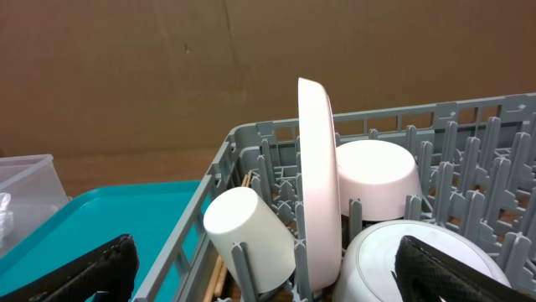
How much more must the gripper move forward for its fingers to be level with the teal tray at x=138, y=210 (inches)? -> Approx. 12.0 in.
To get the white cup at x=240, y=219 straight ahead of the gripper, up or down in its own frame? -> Down.
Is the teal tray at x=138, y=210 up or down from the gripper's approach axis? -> Down.
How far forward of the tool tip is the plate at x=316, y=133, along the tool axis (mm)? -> Approx. 88 mm.
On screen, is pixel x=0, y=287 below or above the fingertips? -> Below.
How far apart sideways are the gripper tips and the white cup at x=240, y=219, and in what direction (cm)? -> 2.2 cm left.
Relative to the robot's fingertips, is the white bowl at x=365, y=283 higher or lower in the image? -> Lower.
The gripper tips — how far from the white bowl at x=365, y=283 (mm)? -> Approx. 112 mm.
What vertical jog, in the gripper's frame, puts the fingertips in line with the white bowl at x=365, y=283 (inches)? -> 3.0 in down.
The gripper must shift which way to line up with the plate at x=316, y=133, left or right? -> Right.
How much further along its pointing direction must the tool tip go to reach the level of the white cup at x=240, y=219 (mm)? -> Approx. 117 mm.
